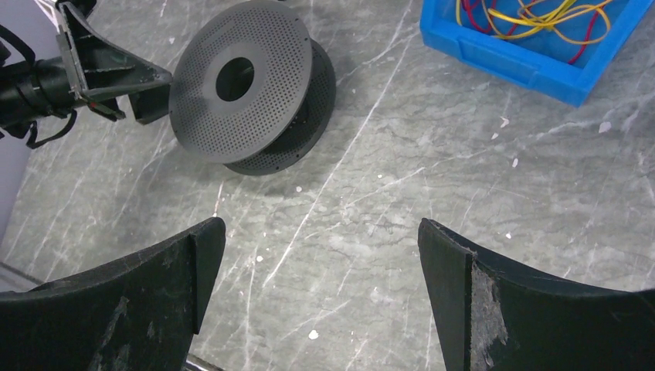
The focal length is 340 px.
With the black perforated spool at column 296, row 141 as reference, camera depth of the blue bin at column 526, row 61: closer.
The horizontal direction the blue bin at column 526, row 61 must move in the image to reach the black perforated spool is left.
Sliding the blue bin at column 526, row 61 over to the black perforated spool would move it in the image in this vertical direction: down.
